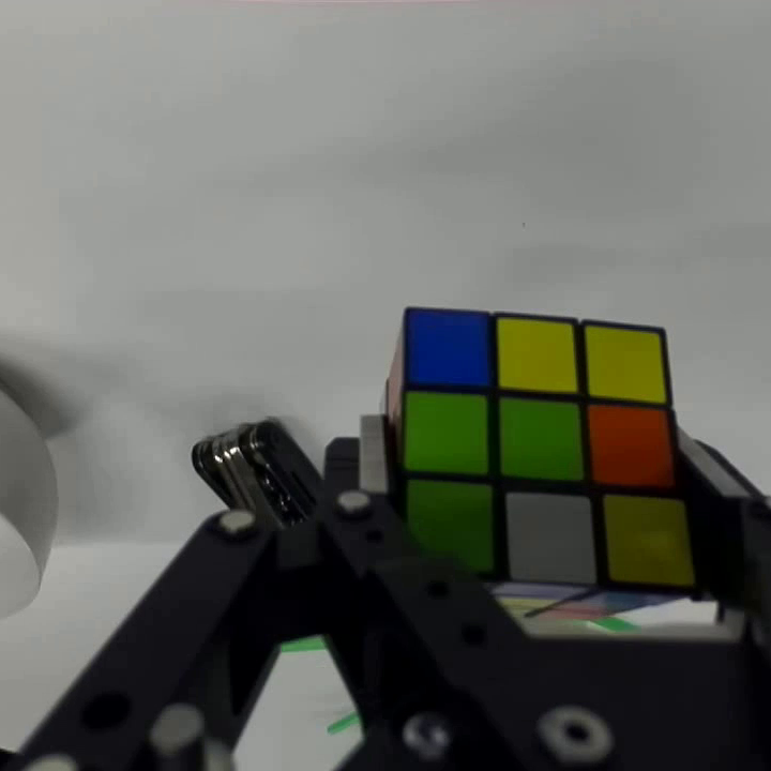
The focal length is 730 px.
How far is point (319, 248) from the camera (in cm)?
28.7
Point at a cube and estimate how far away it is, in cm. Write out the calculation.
Pixel: (646, 520)
Opposite edges: (648, 497), (648, 584)
Size in pixels = 584 − 497 = 87 px
Real size ≈ 1.7 cm
Depth = focal length × real size ÷ size in pixels = 730 × 1.7 ÷ 87 = 14.3 cm
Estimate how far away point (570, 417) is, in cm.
15.0
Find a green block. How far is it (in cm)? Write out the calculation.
Pixel: (541, 424)
Opposite edges: (500, 439), (580, 439)
Size in pixels = 580 − 500 = 80 px
Real size ≈ 1.7 cm
Depth = focal length × real size ÷ size in pixels = 730 × 1.7 ÷ 80 = 15.5 cm
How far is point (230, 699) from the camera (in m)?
0.10
